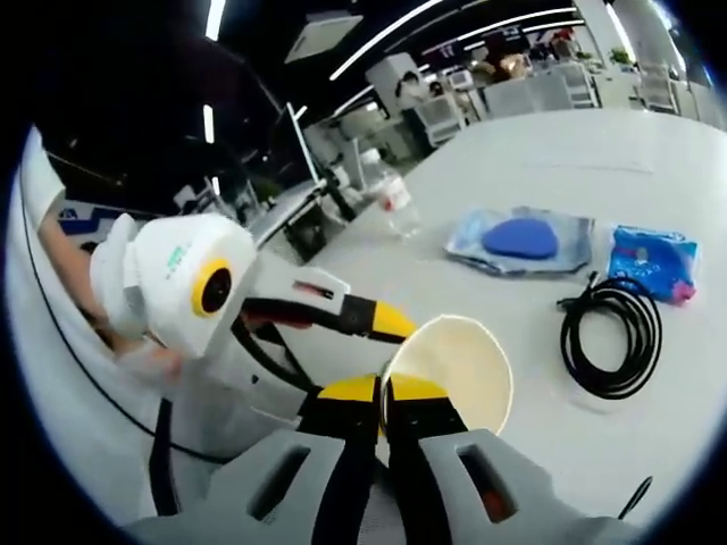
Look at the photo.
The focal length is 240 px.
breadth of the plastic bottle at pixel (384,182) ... 5.7cm
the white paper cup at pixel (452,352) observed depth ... 11.9cm
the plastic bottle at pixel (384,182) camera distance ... 39.0cm
